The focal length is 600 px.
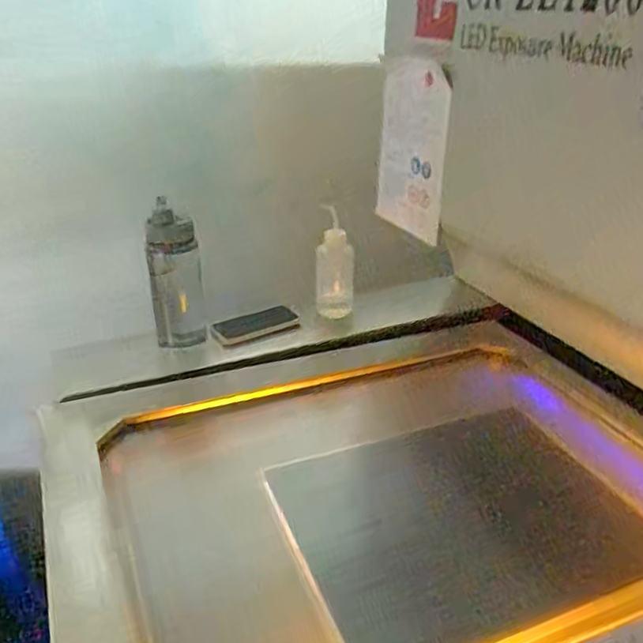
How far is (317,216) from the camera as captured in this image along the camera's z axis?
1510mm

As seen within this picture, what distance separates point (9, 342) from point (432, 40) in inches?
51.72

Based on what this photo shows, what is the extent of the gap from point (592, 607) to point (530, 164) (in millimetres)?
758

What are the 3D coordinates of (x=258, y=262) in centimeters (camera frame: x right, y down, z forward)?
(-17.2, -16.1, 163.7)

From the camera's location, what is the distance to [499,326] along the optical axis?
1.224m

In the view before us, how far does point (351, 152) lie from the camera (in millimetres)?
1415

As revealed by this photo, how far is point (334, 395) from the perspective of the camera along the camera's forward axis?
105.9 centimetres

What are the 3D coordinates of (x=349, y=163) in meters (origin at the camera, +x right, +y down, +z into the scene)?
(0.068, -0.385, 1.452)

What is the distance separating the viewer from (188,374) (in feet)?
3.367

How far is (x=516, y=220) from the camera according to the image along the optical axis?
47.06 inches

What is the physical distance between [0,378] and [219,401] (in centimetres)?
100.1

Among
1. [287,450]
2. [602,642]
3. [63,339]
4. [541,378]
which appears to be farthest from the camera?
[63,339]

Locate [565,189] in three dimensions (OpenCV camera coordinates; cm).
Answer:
(45.8, -24.8, 111.9)

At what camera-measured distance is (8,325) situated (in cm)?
159.4

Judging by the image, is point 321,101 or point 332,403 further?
point 321,101

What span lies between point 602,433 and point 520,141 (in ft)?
1.743

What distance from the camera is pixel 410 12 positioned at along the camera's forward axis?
3.535 ft

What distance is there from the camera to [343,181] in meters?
1.489

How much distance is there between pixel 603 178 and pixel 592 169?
0.025m

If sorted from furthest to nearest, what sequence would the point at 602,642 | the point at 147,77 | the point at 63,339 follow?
1. the point at 63,339
2. the point at 147,77
3. the point at 602,642

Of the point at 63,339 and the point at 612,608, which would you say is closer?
the point at 612,608

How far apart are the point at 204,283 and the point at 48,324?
44.0 centimetres

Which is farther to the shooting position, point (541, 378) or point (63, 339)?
point (63, 339)
